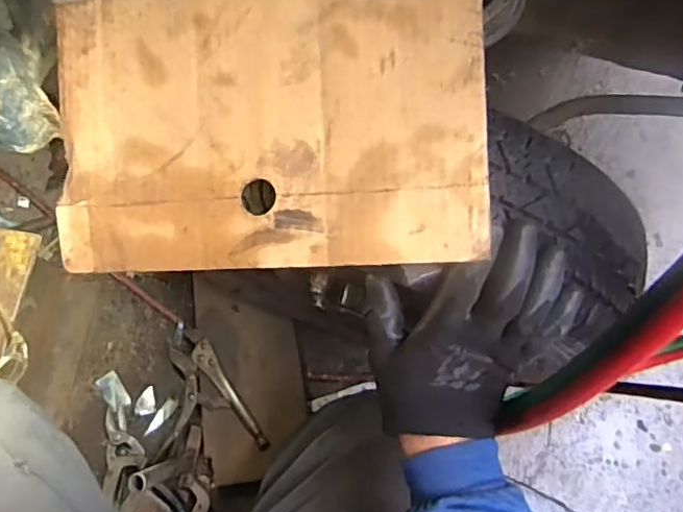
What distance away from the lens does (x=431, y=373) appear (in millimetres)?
434

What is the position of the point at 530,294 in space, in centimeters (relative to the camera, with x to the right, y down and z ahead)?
(13.0, 2.7, 41.9)

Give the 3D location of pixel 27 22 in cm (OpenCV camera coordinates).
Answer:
(-27.0, -20.1, 47.9)

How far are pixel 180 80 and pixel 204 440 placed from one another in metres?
0.639

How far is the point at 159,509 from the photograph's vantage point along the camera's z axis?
858mm

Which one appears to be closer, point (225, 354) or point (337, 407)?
point (337, 407)

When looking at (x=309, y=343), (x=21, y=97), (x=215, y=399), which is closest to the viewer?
(x=21, y=97)

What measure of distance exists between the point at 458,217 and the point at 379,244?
52 mm

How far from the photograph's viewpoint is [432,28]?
14.58 inches

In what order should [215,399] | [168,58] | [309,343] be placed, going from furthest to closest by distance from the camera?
[309,343] → [215,399] → [168,58]

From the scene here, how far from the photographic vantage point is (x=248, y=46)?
385 millimetres

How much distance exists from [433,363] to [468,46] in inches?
8.53

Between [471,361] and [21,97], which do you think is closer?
[471,361]

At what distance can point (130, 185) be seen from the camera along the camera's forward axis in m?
0.397

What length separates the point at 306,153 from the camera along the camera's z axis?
1.254ft

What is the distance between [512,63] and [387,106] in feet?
3.091

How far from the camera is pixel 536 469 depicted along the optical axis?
0.958m

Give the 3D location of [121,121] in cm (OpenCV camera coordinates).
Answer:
(-15.5, -9.5, 39.9)

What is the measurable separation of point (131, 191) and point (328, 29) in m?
0.172

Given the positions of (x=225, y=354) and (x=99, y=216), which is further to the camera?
(x=225, y=354)

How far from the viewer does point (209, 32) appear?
1.274ft

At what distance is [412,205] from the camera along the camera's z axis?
373mm

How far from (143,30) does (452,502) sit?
39.3cm
